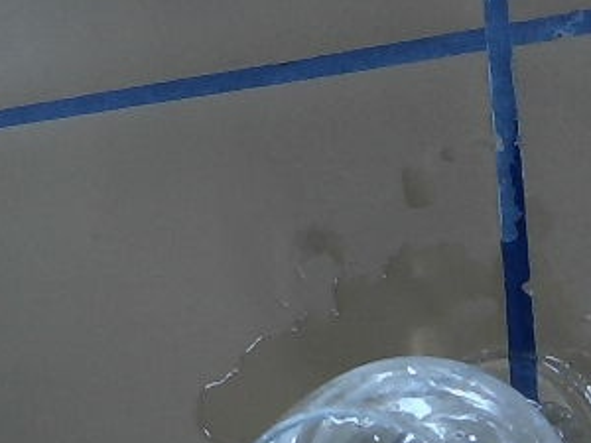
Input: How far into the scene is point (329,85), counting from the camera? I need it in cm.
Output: 40.5 cm from the camera.
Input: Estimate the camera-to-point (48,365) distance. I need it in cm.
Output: Close to 44.6 cm.
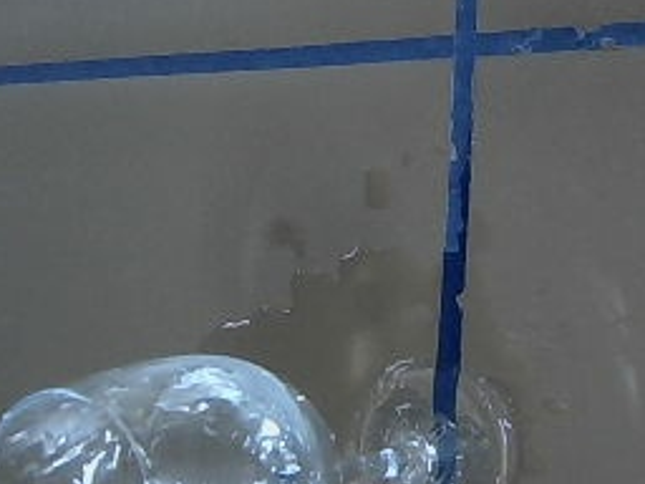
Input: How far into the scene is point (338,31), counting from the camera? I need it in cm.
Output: 50.3 cm from the camera.
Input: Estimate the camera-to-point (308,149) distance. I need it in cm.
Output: Close to 50.6 cm.
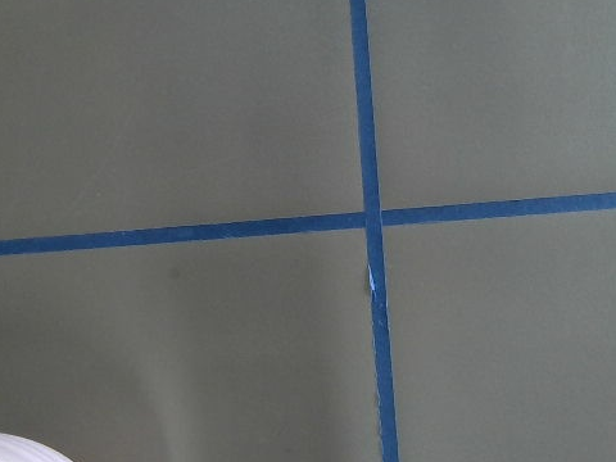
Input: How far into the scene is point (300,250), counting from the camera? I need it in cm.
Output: 37.8 cm from the camera.
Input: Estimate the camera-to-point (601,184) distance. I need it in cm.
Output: Close to 35.3 cm.
